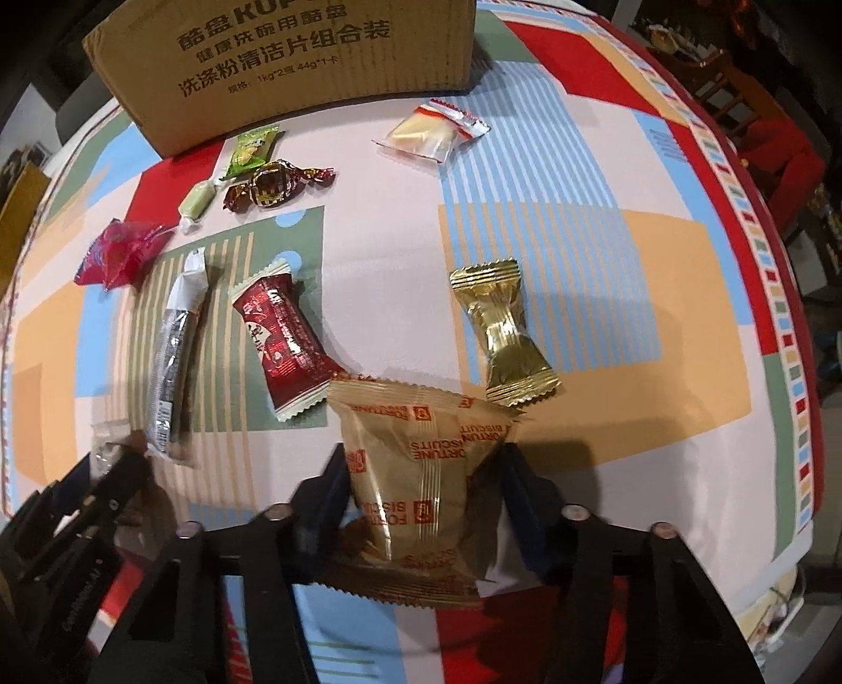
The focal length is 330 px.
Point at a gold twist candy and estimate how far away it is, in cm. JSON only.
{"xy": [503, 332], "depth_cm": 12.2}
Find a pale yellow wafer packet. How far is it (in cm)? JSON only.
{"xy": [429, 134], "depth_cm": 13.9}
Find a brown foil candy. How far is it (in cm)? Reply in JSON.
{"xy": [274, 184], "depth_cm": 13.4}
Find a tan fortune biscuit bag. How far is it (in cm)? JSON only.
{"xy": [421, 474], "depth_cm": 8.9}
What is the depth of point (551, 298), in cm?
13.4
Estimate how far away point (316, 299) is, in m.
0.135
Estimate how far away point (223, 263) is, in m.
0.140
